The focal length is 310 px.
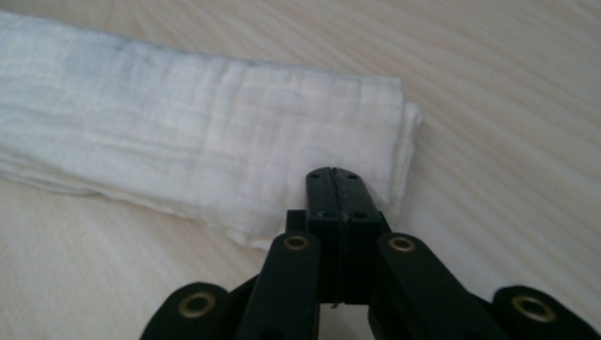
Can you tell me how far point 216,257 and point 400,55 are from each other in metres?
0.120

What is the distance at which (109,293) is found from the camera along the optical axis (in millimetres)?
107

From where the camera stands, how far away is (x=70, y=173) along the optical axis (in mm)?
102

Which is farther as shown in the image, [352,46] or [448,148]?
[352,46]

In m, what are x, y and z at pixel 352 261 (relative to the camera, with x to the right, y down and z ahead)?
(0.013, 0.022, 0.075)

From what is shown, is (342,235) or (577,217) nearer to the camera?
(342,235)

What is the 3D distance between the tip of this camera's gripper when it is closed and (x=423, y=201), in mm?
39

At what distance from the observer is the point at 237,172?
10.2 centimetres

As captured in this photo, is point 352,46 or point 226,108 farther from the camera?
point 352,46

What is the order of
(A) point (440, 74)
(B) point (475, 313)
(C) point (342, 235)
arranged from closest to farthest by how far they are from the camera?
(B) point (475, 313) → (C) point (342, 235) → (A) point (440, 74)

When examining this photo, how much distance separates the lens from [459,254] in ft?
0.361

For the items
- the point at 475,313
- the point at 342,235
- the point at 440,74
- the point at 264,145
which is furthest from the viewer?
the point at 440,74

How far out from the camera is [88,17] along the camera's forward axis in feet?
0.517

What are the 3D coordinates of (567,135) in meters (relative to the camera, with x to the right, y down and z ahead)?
(0.112, -0.014, 0.127)

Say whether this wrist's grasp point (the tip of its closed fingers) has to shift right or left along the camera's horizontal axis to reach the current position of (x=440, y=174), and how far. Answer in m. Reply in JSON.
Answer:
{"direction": "right", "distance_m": 0.047}

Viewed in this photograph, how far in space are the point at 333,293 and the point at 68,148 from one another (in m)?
0.102

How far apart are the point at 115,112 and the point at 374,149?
9.6 cm

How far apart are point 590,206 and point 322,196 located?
0.108 metres

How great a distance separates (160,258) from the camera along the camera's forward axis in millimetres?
111

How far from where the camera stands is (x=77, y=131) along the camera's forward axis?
111 millimetres

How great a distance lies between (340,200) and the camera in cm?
8.3

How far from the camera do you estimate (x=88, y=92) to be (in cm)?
11.9

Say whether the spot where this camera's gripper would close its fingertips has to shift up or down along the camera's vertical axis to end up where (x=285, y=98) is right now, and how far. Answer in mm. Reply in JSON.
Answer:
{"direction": "up", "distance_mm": 33}

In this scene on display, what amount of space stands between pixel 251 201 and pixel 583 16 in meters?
0.187

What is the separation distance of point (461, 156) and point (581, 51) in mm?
86

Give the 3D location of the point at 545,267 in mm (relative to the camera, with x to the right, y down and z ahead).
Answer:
(86, 34, 108)

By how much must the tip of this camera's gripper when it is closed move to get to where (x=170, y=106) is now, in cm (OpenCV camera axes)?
(-5.7, -3.0, 0.2)
